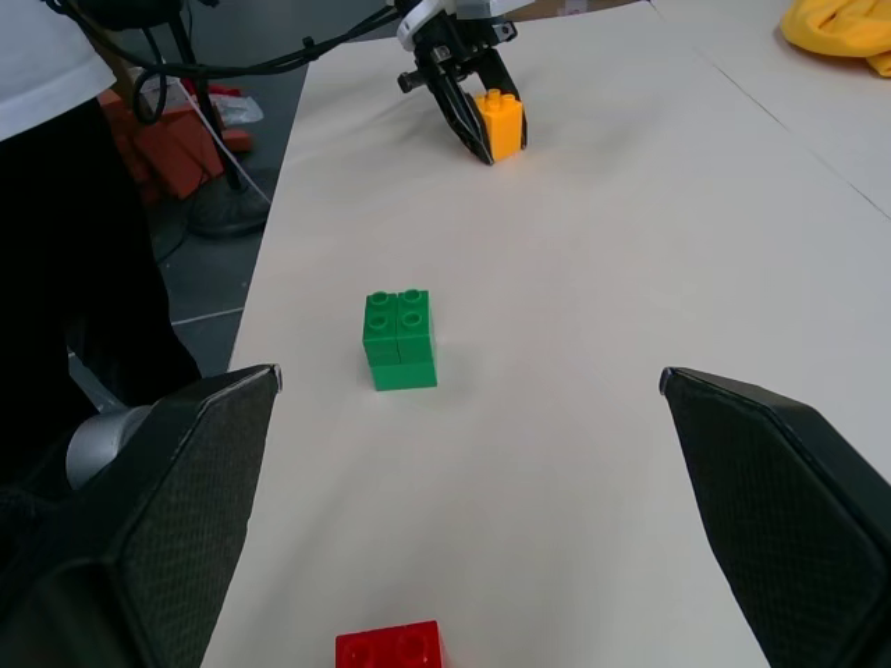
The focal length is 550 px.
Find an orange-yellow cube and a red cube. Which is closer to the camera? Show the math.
Orange-yellow cube: at (503, 110), depth ≈ 39.6 cm
Red cube: at (412, 646), depth ≈ 15.8 cm
Comparison: 15.8 < 39.6
Answer: red cube
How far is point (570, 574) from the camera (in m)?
0.197
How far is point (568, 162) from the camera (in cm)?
40.7
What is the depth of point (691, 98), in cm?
46.4
